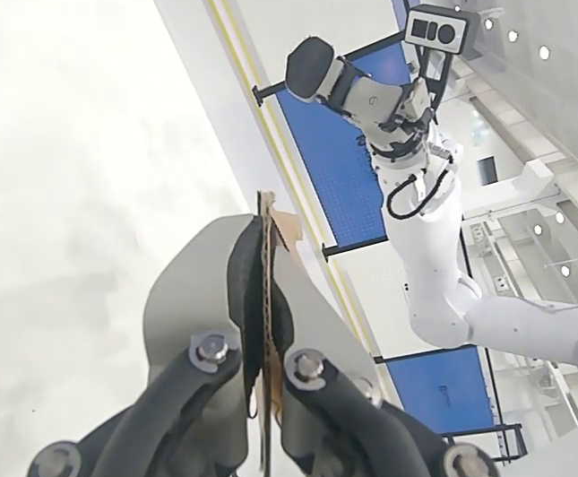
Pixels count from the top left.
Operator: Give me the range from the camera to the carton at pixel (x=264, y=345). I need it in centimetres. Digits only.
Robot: 11
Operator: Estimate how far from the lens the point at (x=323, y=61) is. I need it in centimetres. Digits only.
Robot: 43
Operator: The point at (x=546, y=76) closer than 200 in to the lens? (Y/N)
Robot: N
